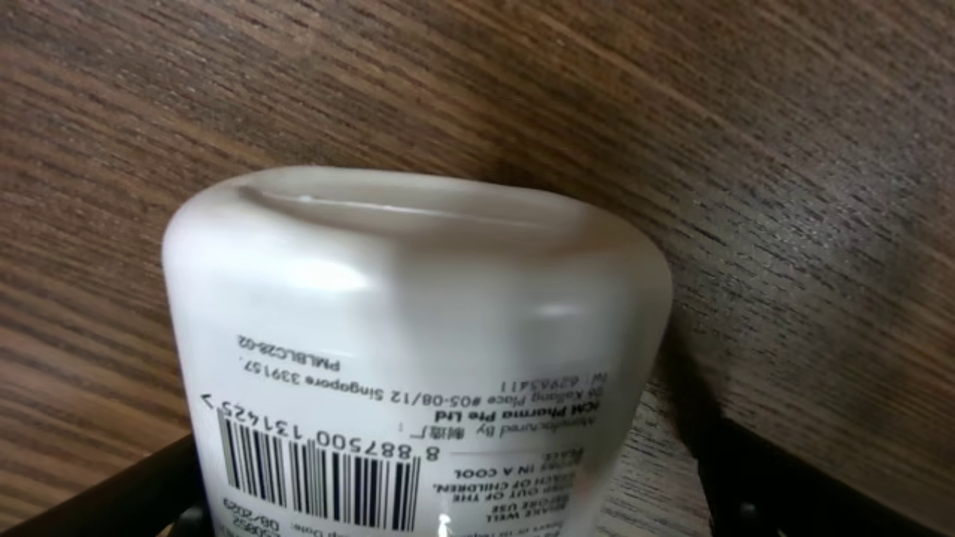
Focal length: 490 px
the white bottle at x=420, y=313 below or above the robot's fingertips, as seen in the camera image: above
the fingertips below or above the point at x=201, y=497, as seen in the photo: above
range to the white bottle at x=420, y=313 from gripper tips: 2.0 inches
